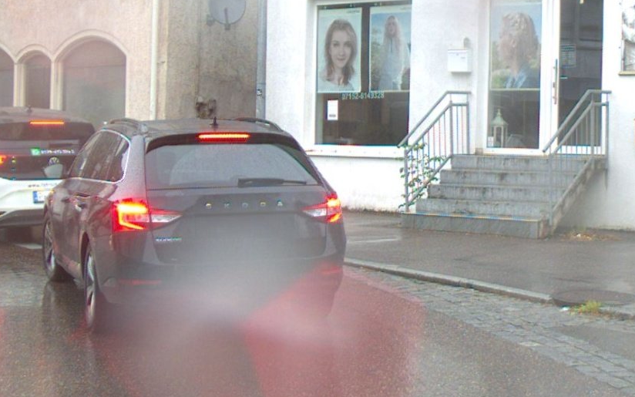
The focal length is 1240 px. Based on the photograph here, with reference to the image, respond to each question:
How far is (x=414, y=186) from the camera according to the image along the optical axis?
734 inches

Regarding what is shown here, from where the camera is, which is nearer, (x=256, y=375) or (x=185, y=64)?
(x=256, y=375)

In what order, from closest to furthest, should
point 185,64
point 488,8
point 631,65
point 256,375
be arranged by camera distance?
point 256,375 → point 631,65 → point 488,8 → point 185,64

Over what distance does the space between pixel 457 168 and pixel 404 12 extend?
2.95 m

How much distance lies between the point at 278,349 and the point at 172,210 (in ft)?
3.72

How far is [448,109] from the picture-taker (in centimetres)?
1802

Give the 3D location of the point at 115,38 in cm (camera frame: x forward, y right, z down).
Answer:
(2349, -368, -283)

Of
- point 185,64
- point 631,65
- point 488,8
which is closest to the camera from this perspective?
point 631,65

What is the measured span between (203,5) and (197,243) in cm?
1509

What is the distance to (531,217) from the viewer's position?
15602 mm

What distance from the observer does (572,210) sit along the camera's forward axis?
1677 cm

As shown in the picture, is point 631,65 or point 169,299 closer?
point 169,299

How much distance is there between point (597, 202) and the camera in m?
16.6

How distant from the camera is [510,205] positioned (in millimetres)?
15910

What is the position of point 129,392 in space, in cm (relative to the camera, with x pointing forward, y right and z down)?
(826, -119, 118)

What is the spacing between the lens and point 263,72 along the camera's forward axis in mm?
20223

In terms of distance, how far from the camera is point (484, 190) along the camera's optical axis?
1648cm

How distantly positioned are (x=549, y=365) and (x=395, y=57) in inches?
461

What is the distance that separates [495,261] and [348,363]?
195 inches

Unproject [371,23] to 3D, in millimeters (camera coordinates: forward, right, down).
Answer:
(19331, 838, -2590)

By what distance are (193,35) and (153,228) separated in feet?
48.5

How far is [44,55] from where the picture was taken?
25312mm

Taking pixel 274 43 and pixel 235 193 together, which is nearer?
pixel 235 193
